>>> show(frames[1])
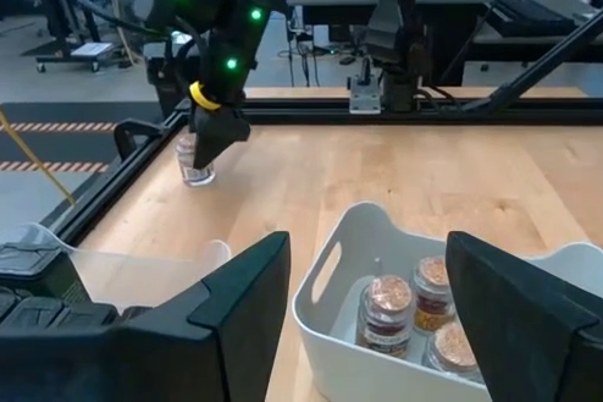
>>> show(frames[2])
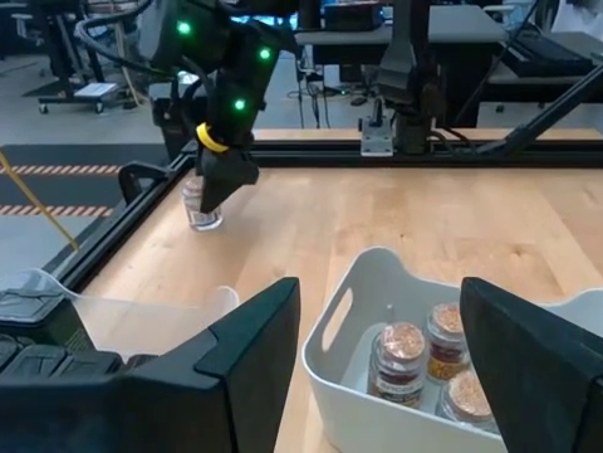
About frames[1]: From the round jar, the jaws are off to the right as seen in the photo.
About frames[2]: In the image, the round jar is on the left.
